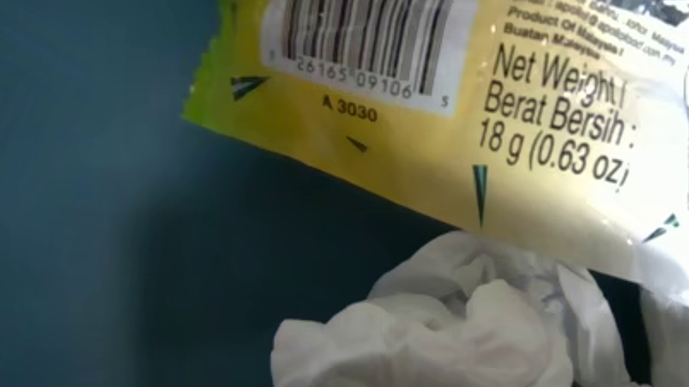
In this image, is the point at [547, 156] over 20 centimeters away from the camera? Nope.
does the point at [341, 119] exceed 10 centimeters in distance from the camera Nope.
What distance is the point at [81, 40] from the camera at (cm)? 12.8 centimeters.
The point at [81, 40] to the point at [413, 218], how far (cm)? 8.1 centimeters.
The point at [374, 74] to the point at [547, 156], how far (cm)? 2.7 centimeters.
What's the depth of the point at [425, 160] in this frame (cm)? 7.7 centimeters.
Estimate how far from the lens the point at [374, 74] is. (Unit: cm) 8.0 centimeters.
